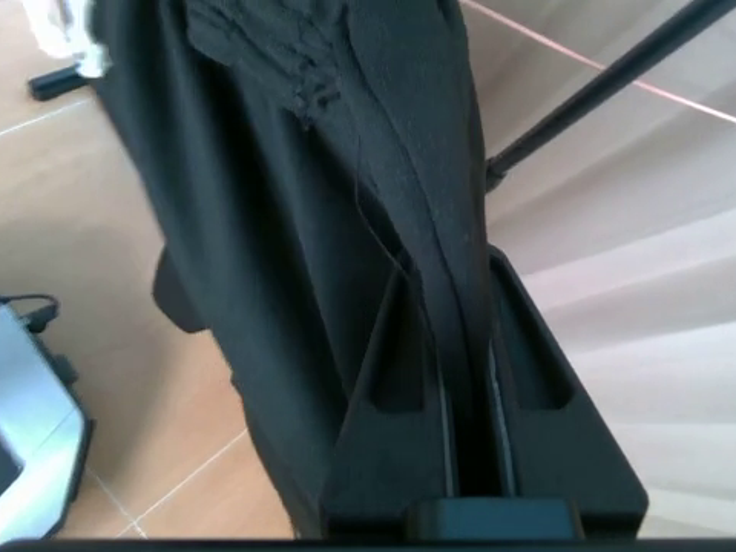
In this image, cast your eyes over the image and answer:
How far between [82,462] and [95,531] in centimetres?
29.5

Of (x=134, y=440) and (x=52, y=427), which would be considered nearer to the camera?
(x=52, y=427)

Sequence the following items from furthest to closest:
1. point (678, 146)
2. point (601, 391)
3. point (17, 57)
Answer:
point (17, 57) → point (601, 391) → point (678, 146)

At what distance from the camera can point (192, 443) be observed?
1.136 meters

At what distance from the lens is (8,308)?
844mm

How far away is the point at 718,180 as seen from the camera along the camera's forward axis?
557 mm

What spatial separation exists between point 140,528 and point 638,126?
119.6cm

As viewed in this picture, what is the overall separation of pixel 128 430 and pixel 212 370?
0.679 ft

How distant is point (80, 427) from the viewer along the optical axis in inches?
33.13

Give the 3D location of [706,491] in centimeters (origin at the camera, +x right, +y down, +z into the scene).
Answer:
(66.1, 42.3, 89.8)

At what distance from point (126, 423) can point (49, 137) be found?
668 millimetres

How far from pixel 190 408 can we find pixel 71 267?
0.404m

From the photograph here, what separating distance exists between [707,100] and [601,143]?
0.525ft

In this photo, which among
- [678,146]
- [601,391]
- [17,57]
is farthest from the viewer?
[17,57]

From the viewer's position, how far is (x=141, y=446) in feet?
3.605

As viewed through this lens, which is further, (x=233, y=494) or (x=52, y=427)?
(x=233, y=494)

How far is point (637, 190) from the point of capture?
2.175 feet

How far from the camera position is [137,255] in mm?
1183

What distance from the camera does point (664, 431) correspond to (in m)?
0.889

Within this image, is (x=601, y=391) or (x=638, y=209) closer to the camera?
(x=638, y=209)

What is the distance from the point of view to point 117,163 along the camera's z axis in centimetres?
120.9

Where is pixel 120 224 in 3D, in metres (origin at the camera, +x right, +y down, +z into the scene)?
(-0.569, -0.118, 1.185)

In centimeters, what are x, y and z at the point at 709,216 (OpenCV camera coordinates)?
(43.3, -7.5, 58.6)
